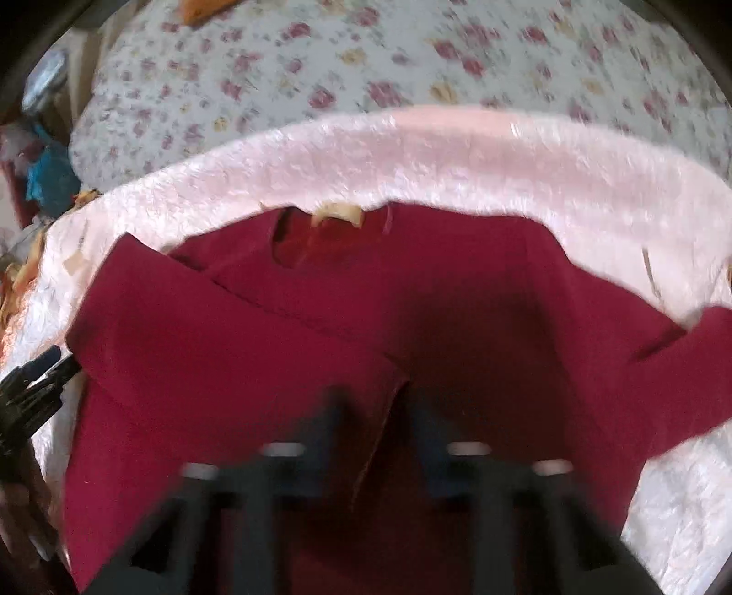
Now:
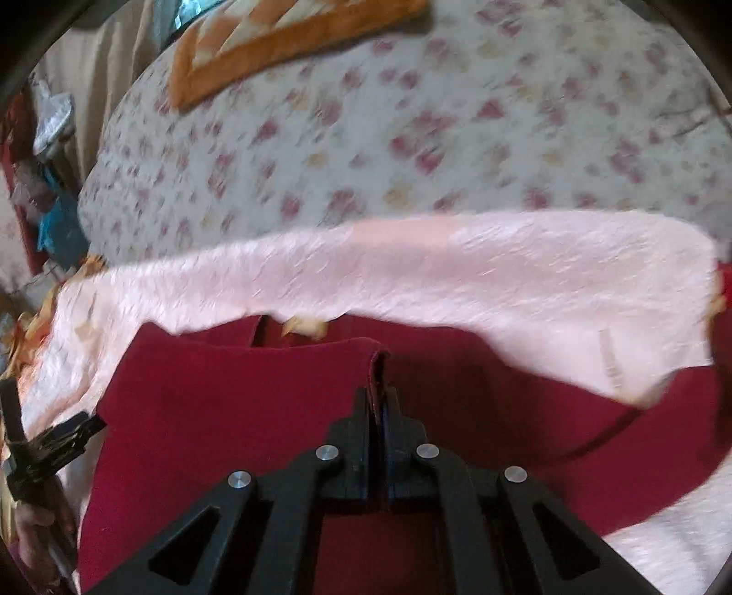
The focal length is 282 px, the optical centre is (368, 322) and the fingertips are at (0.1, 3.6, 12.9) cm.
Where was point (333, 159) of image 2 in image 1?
[372, 56]
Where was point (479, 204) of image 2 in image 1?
[529, 108]
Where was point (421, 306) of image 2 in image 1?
[470, 197]
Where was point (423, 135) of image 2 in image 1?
[469, 44]
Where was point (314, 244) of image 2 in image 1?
[348, 130]
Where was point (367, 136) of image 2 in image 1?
[410, 38]
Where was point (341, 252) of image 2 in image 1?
[380, 138]
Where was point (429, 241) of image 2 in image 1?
[482, 131]
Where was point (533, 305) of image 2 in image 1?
[582, 210]
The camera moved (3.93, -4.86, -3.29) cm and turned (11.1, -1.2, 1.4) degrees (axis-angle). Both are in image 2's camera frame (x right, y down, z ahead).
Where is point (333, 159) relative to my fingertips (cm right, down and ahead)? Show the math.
Same point in image 1: (372, 56)
Lens distortion: too large to triangulate
Depth ≈ 26.4 cm
Right of the camera ≈ -3.7 cm
Down from the camera ≈ -17.5 cm
From the fingertips = (right, down, depth) - fingertips = (-3.7, -17.5, 26.4) - (0.1, 3.6, 12.9) = (-3.8, -21.1, 13.5) cm
Between the fingers? no
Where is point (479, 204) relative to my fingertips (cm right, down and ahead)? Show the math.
Same point in image 1: (529, 108)
Lens distortion: too large to triangulate
Depth ≈ 23.9 cm
Right of the camera ≈ 10.7 cm
Down from the camera ≈ -11.3 cm
From the fingertips = (right, down, depth) - fingertips = (10.7, -11.3, 23.9) - (0.1, 3.6, 12.9) = (10.6, -14.9, 11.0) cm
Between the fingers? no
